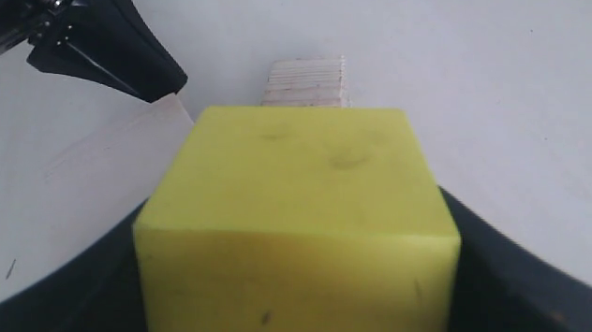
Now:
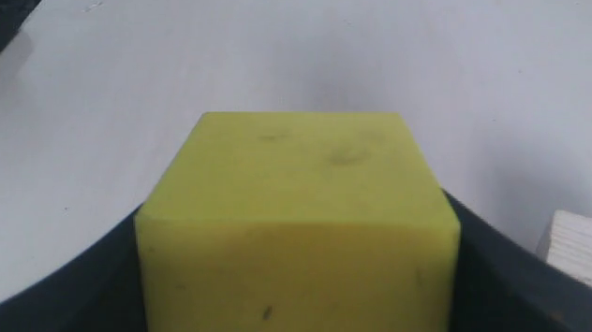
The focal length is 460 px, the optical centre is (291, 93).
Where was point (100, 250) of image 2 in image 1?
on the gripper
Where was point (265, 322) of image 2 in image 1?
moved
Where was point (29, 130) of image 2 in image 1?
out of view
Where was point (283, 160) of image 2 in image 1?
moved
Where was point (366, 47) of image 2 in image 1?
[173, 22]
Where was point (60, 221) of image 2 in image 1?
out of view
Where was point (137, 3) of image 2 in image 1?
out of view
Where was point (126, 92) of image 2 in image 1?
out of view
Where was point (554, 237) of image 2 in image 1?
[271, 76]
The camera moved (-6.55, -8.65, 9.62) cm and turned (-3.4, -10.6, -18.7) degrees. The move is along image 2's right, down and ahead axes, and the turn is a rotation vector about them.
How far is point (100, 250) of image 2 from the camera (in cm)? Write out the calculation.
In image 1: it moves with the camera, so can't triangulate
Depth ≈ 8.7 cm
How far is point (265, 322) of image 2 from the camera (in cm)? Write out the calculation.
In image 1: it moved, so can't triangulate
Depth ≈ 8.4 cm
